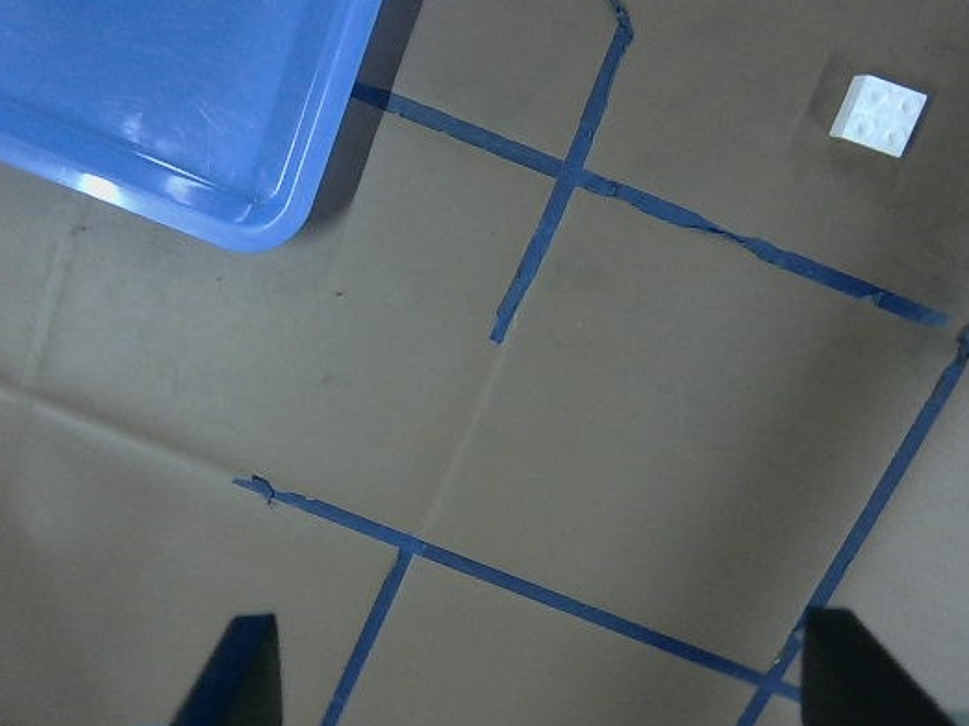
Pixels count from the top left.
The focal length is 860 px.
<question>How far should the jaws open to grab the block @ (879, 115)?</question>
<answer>Side to side, the width of the block @ (879, 115) is about 36 millimeters.</answer>
